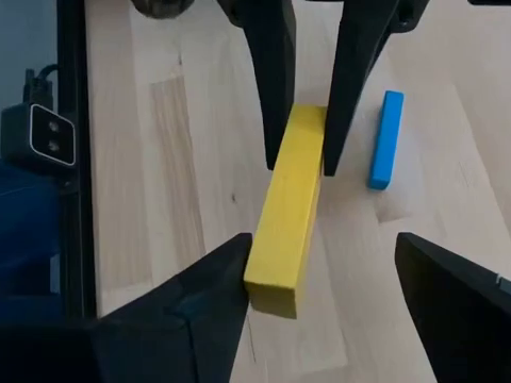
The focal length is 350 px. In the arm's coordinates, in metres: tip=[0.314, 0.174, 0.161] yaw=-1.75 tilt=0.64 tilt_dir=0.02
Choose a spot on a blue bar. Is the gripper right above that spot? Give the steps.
Blue bar: pixel (384, 138)
Spot straight below the gripper: (339, 272)
Offset right in the image ≈ 0.039 m
Offset up in the image ≈ 0.101 m
Image right, in the arm's axes = (cos(yaw), sin(yaw)) = (cos(-1.75), sin(-1.75)) = (-0.178, -0.984)
Image up, in the arm's axes = (-sin(yaw), cos(yaw)) = (0.984, -0.178)
Move = offset right * image right + offset up * image up = 0.039 * (-0.178, -0.984) + 0.101 * (0.984, -0.178) = (0.092, -0.056) m
New position = tip + move = (0.314, 0.174) + (0.092, -0.056) = (0.406, 0.118) m
Distance to move = sqrt(0.092^2 + (-0.056)^2) = 0.108 m
Lined up (within 0.02 m)? 0.108 >= 0.02, so no
